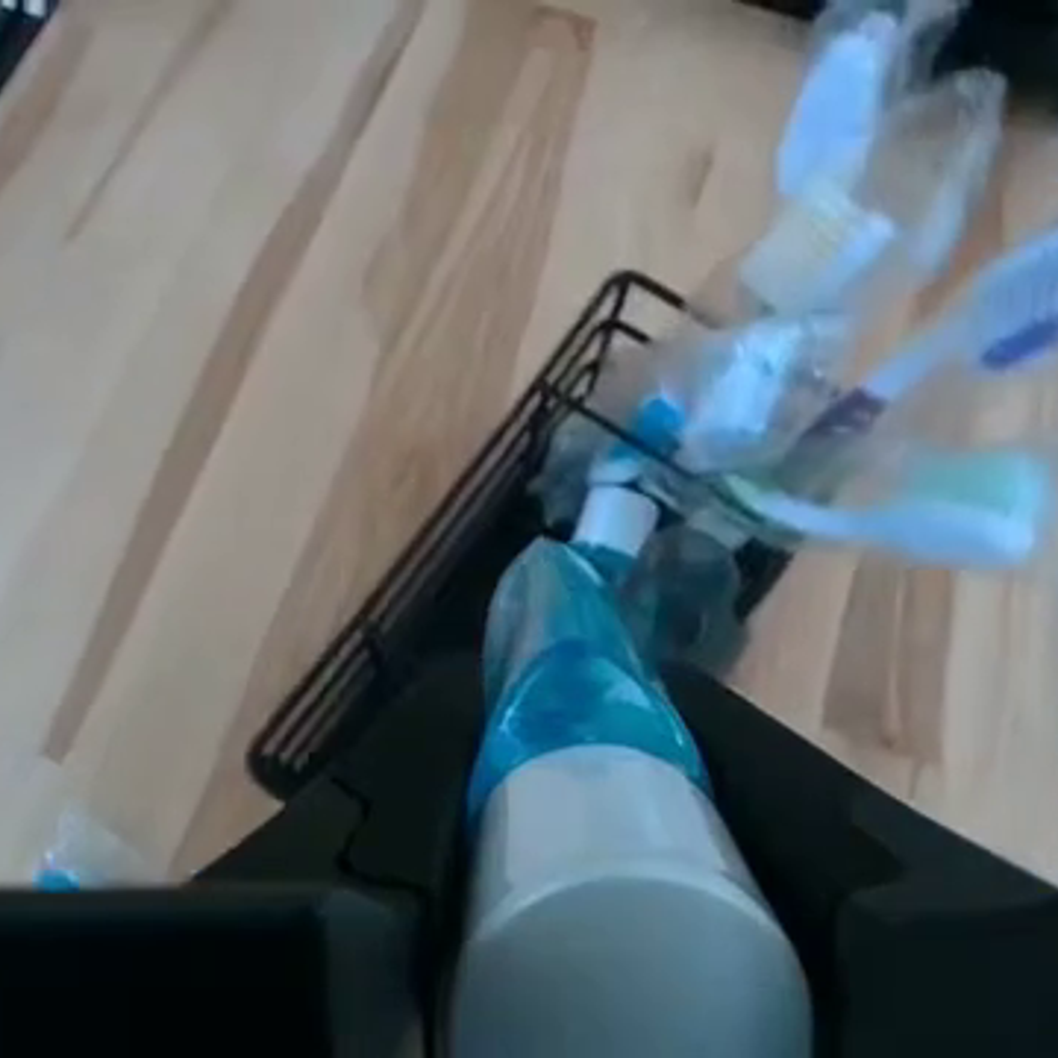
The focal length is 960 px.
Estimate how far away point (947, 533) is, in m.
0.149
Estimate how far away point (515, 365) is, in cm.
34.3
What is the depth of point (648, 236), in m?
0.362
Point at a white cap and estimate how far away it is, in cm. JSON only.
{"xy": [627, 956], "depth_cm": 5.6}
